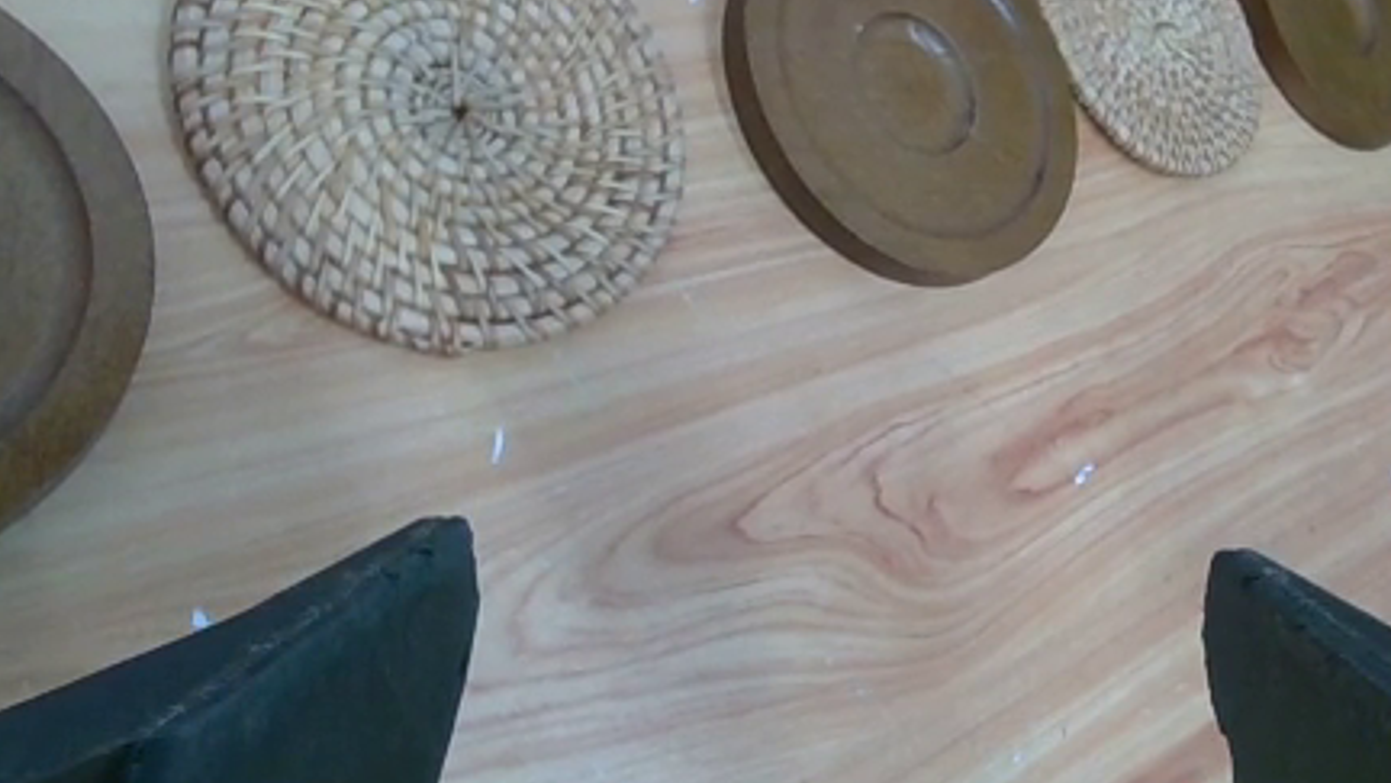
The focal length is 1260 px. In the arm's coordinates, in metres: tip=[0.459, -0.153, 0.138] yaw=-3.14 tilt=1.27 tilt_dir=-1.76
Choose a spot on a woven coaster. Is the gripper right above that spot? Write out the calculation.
Woven coaster: pixel (429, 127)
Spot straight below the gripper: (507, 667)
Error right in the picture ≈ -0.032 m
Error up in the picture ≈ 0.107 m
Picture right, in the arm's axes = (cos(yaw), sin(yaw)) = (cos(-3.14), sin(-3.14)) = (-1.000, -0.002)
Picture up, in the arm's axes = (-sin(yaw), cos(yaw)) = (0.002, -1.000)
Move = error right × picture right + error up × picture up = -0.032 × (-1.000, -0.002) + 0.107 × (0.002, -1.000) = (0.032, -0.107) m
New position = tip + move = (0.459, -0.153) + (0.032, -0.107) = (0.491, -0.260) m
Distance to move = √(0.032² + (-0.107)²) = 0.112 m
Lined up (within 0.02 m)? 0.112 ≥ 0.02, so no
